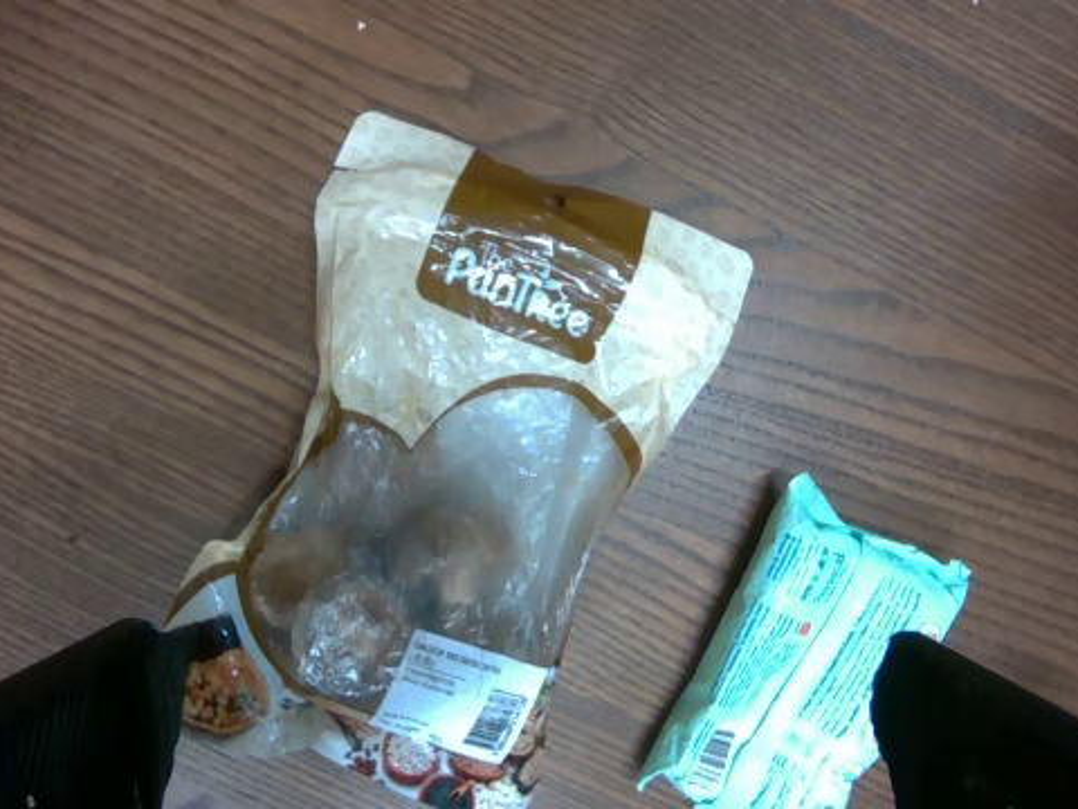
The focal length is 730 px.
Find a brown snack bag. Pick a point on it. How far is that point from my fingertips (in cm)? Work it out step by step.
Where the fingertips would meet: at (514, 664), depth ~ 9.5 cm
Brown snack bag: at (531, 304), depth ~ 25.2 cm
Ahead = object depth - fingertip depth = 25.2 - 9.5 = 15.7 cm
Right of the fingertips ~ 0.4 cm
Down from the fingertips ~ -6.9 cm
Total distance = sqrt(ahead**2 + right**2 + down**2) = sqrt(15.7**2 + 0.4**2 + (-6.9)**2) = 17.2 cm
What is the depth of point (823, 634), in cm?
25.7
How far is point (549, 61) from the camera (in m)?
0.27
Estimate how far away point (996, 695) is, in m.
0.07
